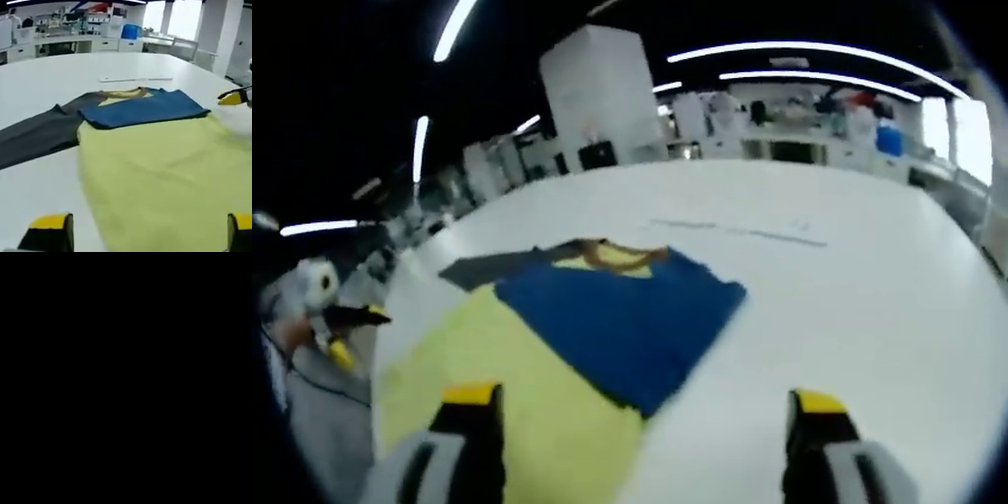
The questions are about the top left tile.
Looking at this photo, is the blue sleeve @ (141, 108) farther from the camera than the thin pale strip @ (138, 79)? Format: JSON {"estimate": false}
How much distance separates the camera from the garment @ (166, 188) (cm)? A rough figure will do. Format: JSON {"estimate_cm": 22}
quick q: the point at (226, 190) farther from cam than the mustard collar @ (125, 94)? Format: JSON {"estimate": false}
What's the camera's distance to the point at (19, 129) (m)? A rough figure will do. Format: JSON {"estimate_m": 0.31}
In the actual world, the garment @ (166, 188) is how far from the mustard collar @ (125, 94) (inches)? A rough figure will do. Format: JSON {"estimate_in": 12}
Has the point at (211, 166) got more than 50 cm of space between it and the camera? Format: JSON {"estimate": false}
